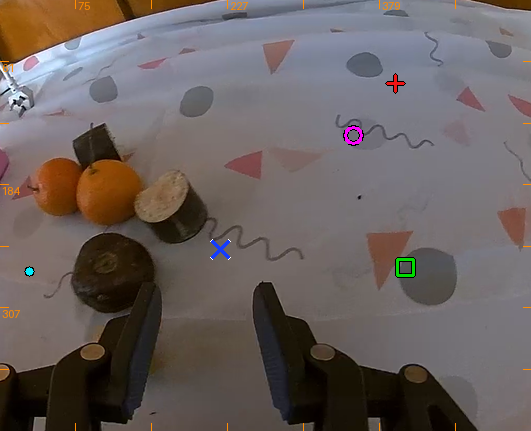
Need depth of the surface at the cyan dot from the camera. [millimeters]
160 mm.
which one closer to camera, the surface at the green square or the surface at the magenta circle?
The surface at the green square.
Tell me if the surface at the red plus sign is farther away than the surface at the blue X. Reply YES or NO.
YES.
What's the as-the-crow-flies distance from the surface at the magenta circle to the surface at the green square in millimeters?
93 mm.
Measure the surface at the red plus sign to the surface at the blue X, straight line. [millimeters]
182 mm.
